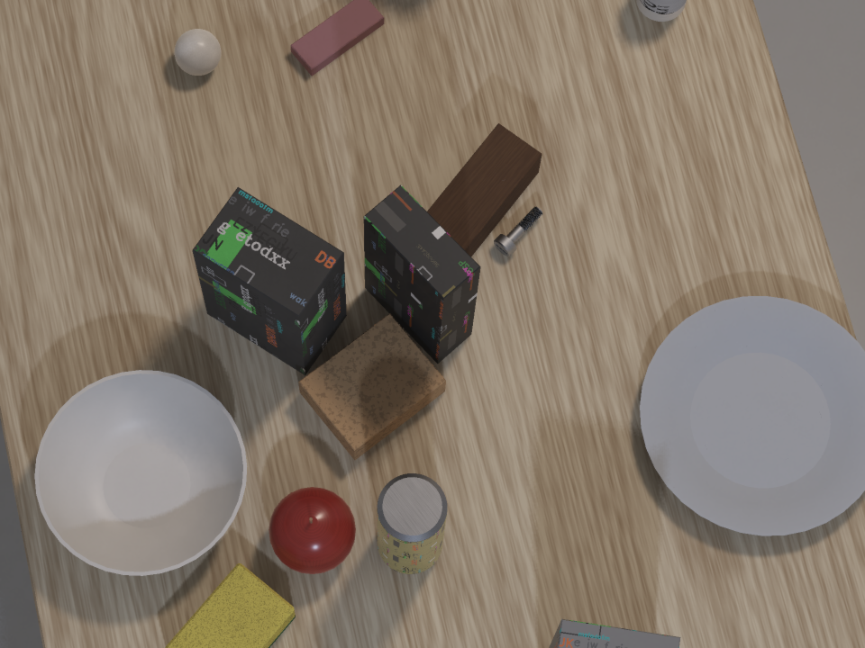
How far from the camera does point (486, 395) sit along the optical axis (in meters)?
1.870

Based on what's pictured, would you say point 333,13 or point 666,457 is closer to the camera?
point 666,457

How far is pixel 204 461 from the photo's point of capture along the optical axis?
1839 mm

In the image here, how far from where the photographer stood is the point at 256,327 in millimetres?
1825

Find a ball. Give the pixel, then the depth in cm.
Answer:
(197, 52), 191.5 cm

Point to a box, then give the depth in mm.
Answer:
(271, 280), 1725 mm

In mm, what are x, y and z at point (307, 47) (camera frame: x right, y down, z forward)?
(-107, -238, 1943)

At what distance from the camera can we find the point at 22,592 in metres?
2.605

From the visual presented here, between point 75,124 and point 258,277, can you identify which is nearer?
point 258,277

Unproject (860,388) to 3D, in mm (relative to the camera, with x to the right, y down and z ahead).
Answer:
(352, 53, 1863)

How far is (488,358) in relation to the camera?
6.167 ft

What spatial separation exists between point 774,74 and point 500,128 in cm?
25.5

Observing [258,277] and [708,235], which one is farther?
[708,235]

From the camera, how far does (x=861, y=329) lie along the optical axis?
2724mm

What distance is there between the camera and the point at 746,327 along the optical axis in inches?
74.03

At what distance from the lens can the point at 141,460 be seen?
72.55 inches

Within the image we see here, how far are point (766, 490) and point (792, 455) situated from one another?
0.037m

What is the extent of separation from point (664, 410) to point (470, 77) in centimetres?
33.9

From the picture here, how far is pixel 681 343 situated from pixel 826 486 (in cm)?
16.6
